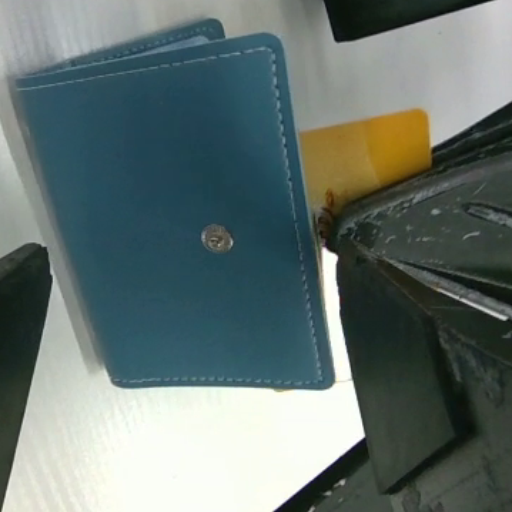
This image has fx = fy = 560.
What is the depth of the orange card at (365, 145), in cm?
15.3
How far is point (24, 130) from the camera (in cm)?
16.8
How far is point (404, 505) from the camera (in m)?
0.10
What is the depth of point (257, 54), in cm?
13.1
